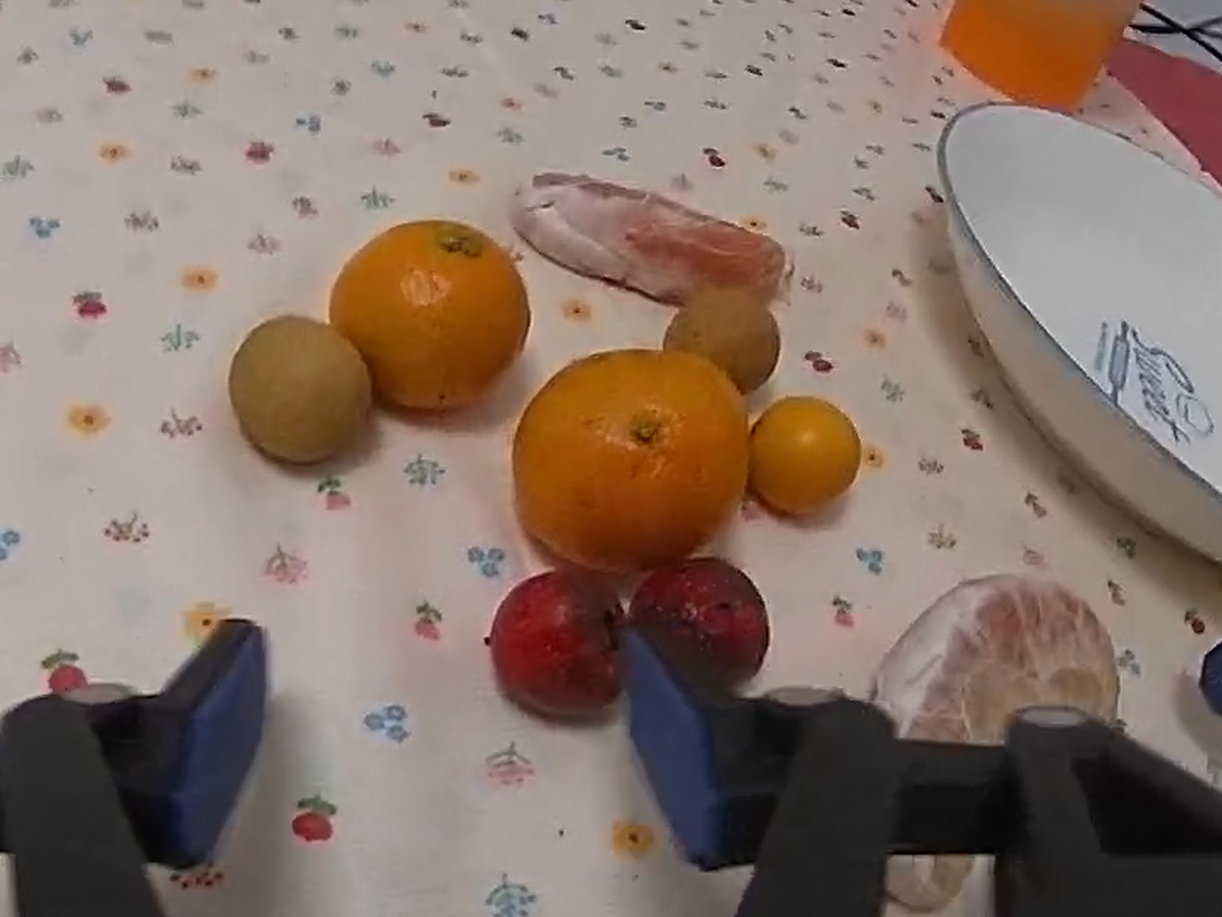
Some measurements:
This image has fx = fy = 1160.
**Question:** Given the white bowl and the round tan-brown fruit at pixel (294,374), return the one closer to the camera.
**Answer:** round tan-brown fruit

**Question:** Width across the round tan-brown fruit at pixel (294,374), please. [inches]
**Answer:** 1

